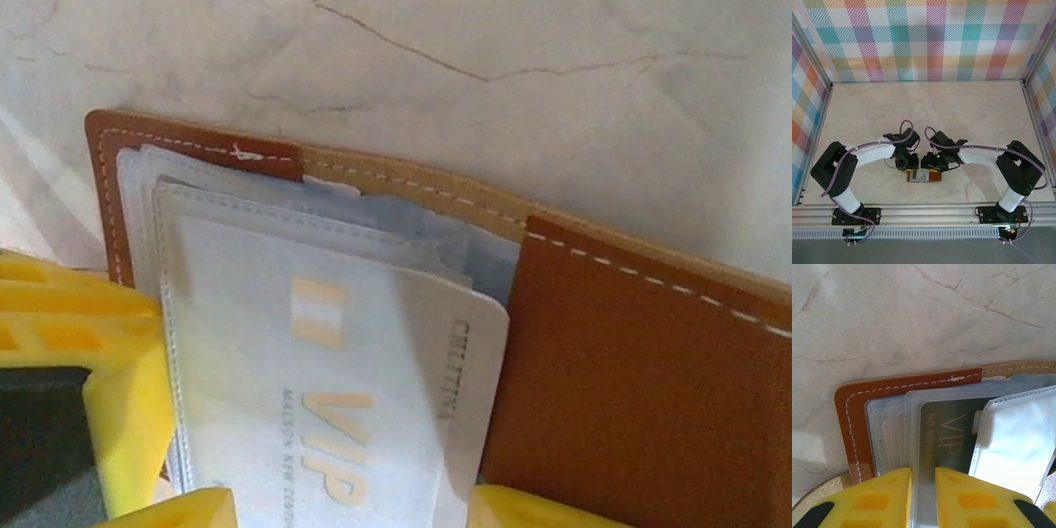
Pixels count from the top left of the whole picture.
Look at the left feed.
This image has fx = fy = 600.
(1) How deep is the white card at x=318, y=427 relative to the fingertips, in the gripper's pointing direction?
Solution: About 0.019 m.
